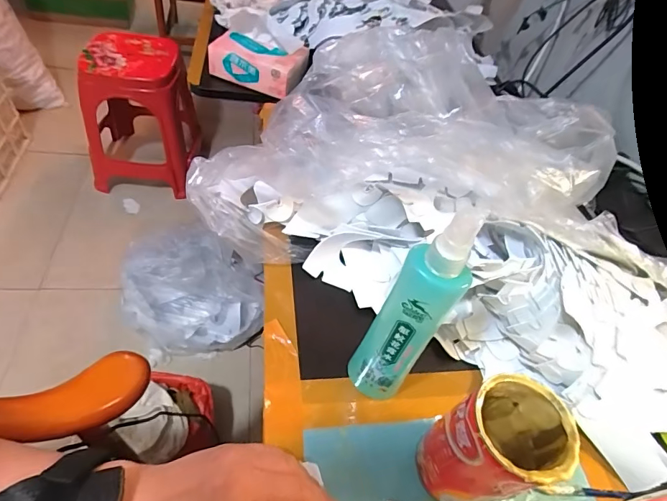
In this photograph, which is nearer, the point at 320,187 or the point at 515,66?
the point at 320,187

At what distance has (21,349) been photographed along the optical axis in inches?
43.71

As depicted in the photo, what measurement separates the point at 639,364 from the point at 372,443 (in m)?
0.230

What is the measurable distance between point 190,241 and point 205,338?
287 mm

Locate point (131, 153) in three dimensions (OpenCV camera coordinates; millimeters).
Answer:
(-859, -413, 1722)

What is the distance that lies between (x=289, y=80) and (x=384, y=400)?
0.485 meters

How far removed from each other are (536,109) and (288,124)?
29.1 cm

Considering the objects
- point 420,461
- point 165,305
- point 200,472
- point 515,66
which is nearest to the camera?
point 200,472

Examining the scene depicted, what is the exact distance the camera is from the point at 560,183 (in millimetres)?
343

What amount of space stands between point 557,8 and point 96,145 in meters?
1.380

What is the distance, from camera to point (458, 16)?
2.321 feet

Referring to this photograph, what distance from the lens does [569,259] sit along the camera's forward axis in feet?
1.215

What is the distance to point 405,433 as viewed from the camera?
0.358 meters

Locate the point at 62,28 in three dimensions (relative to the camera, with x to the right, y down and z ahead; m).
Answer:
(-1.375, -1.125, 2.045)

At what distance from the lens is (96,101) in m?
1.250

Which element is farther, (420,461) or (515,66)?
(515,66)

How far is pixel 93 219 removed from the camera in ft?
4.745

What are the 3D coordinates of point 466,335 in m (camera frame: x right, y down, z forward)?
(0.131, 0.084, 0.403)

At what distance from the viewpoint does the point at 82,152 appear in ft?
5.549

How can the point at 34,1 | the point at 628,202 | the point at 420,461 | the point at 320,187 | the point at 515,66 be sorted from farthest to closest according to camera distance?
the point at 34,1
the point at 515,66
the point at 628,202
the point at 320,187
the point at 420,461

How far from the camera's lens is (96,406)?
0.421m

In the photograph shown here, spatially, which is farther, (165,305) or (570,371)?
(165,305)

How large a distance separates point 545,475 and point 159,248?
3.626 feet
